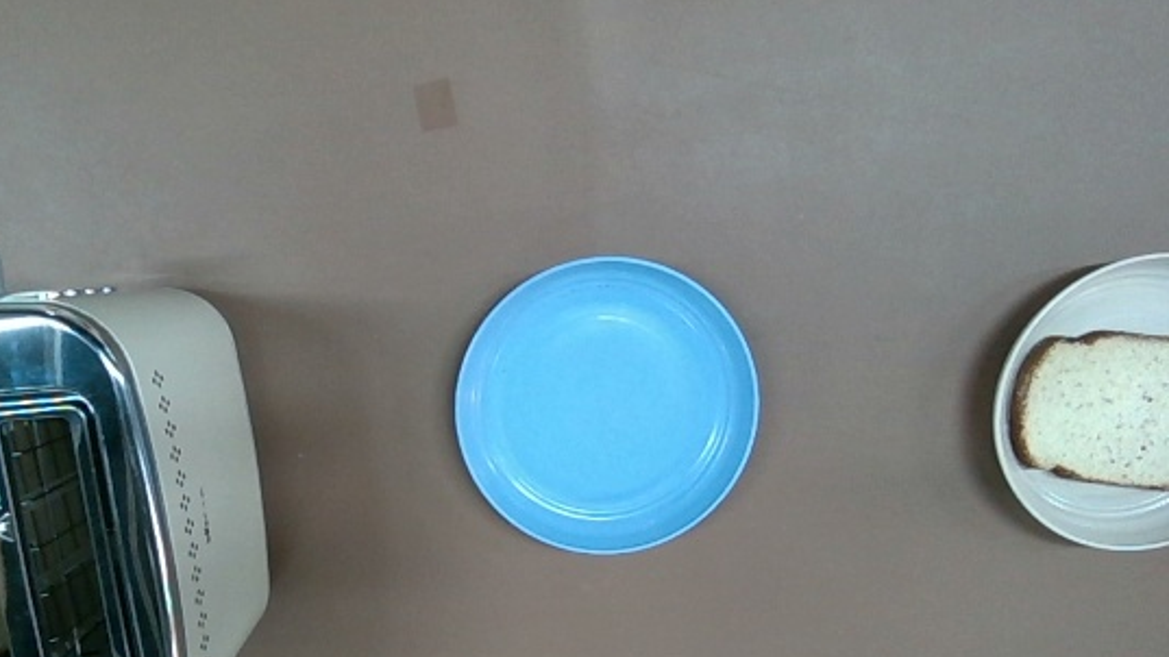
Which sits further from the lens, the blue plate or the toaster? Tell me briefly.
Answer:
That's the blue plate.
What's the minimum gripper opening that fits around the blue plate? Tell me briefly.
Answer:
I'd put it at 199 mm.
Tell me how far it is between the toaster located at (92, 405) and the blue plate located at (606, 410). Tell me briefly.
Answer:
Roughly 319 mm in a straight line.
